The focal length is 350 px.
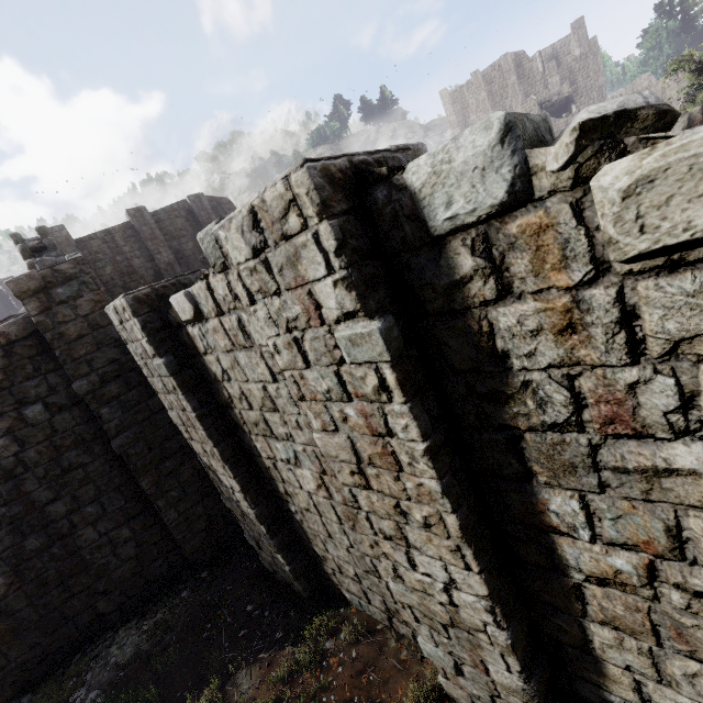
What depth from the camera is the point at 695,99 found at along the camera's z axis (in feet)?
38.4

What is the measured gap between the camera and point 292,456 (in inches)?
195

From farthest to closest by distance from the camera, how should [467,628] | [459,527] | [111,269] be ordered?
[111,269], [467,628], [459,527]

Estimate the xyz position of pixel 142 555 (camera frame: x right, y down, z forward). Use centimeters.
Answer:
(-494, 481, 830)

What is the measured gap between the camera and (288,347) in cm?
302

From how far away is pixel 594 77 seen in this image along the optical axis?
4884 cm

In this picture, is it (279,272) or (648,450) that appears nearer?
(648,450)

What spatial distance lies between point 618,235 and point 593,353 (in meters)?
0.64

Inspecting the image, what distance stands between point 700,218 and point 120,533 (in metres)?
10.5

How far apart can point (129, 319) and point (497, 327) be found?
17.4ft

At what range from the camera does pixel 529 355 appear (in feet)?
7.10

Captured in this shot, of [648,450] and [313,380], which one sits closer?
[648,450]

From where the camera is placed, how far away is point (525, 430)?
7.97 feet

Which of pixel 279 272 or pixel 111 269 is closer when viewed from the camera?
pixel 279 272

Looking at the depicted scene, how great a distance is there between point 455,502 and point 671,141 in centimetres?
243

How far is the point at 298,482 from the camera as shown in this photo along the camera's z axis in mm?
5285

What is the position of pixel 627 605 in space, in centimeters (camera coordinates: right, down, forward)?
(204, 188, 260)

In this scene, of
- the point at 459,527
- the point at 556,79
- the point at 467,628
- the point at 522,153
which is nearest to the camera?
the point at 522,153

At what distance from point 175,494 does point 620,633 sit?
8497mm

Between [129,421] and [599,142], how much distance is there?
9007mm

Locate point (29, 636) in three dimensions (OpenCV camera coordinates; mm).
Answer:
(-6596, 5832, 7191)

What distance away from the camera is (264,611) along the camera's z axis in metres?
6.95

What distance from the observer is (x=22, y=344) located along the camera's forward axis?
7.03 meters
